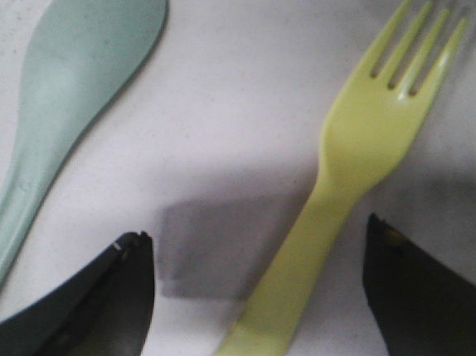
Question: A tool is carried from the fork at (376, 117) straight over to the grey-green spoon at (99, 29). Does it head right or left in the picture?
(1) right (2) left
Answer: (2) left

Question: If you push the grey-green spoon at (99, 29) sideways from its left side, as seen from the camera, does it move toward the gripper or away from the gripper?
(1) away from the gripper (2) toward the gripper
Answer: (2) toward the gripper

